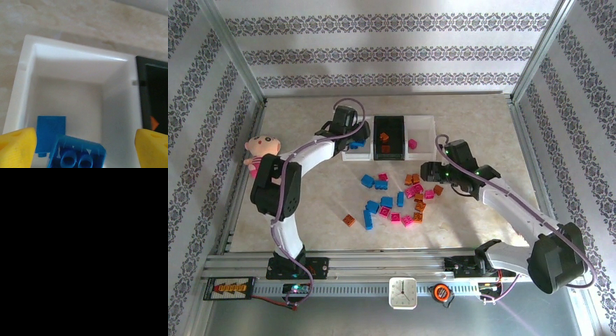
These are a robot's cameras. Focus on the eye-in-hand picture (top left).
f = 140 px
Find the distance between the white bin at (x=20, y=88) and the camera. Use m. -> Approximately 0.115 m.
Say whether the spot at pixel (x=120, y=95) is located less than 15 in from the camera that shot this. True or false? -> True.
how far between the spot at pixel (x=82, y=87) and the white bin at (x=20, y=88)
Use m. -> Approximately 0.107 m.
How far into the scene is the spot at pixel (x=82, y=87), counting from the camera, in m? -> Approximately 0.210 m.
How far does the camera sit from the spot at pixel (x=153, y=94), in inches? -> Approximately 9.4 in.
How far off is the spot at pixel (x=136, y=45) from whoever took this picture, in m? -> Approximately 0.274 m.
